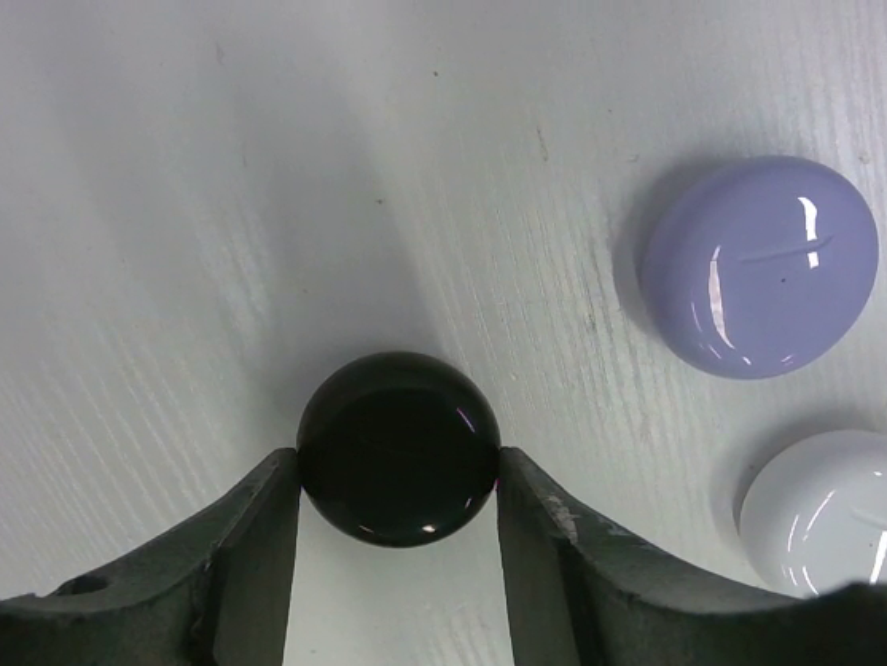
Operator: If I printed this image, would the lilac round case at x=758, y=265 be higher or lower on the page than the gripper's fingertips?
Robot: The lilac round case at x=758, y=265 is higher in the image.
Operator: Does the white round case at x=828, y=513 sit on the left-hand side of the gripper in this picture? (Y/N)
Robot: N.
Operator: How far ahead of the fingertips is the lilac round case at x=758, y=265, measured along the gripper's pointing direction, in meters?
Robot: 0.021m along the approach axis.
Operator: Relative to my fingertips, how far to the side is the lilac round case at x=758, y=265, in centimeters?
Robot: Just about 7.7cm right.
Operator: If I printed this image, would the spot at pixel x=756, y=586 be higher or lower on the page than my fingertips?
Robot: The spot at pixel x=756, y=586 is lower in the image.
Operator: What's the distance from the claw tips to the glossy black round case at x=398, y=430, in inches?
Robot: That's about 0.8in.
